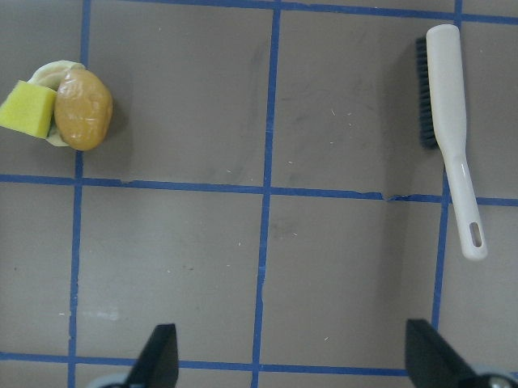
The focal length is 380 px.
Prompt: In a per-half count of items, which half's total, left or right, does the potato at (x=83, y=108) add to?
1: right
2: left
Response: 2: left

Prompt: With columns numbered from the left edge, is the column shift that would bring the potato to the centre positive or negative?
1: negative
2: positive
Response: 2: positive

